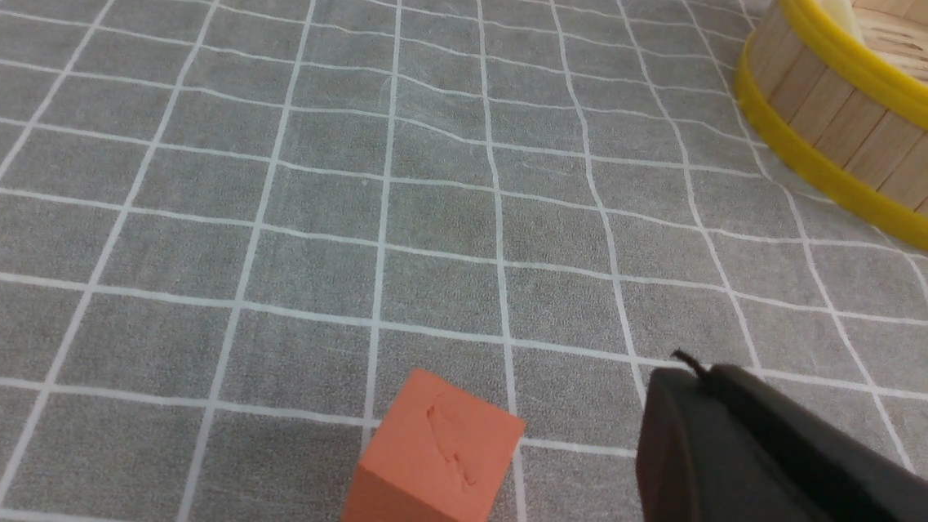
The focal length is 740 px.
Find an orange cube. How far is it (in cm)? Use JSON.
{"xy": [433, 454], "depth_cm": 18.5}
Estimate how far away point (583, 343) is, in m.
0.269
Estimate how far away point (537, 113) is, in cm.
37.4
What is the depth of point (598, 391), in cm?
25.4
